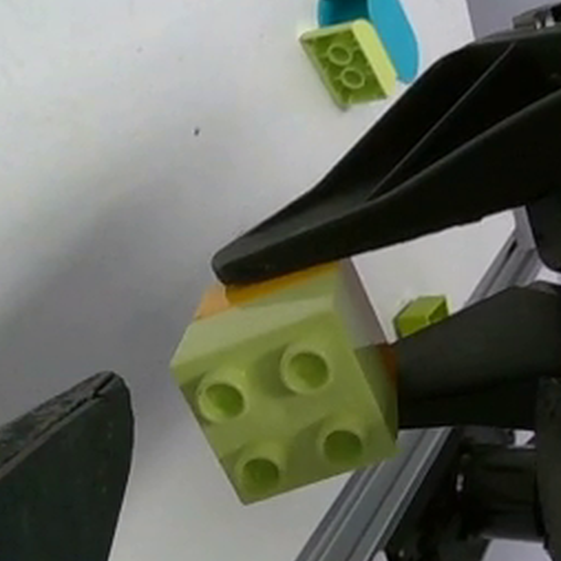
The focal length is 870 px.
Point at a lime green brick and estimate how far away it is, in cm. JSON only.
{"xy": [350, 58], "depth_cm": 45.2}
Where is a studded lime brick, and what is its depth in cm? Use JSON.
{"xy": [281, 372], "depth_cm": 14.8}
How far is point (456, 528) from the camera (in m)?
0.573
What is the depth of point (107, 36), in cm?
33.0
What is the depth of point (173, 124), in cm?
36.2
